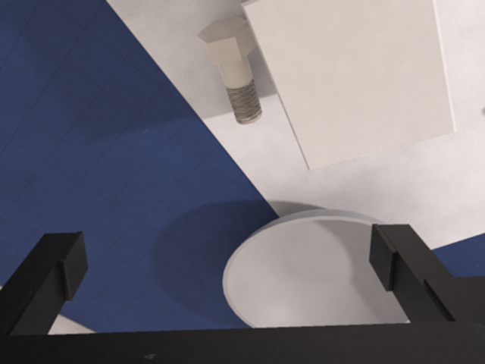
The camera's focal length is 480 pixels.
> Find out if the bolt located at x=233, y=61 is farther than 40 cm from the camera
No
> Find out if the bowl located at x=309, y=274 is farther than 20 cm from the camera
Yes
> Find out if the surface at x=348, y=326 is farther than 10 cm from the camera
No
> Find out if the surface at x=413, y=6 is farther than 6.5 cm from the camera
Yes
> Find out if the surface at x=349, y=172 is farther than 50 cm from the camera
No
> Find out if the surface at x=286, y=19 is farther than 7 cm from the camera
Yes
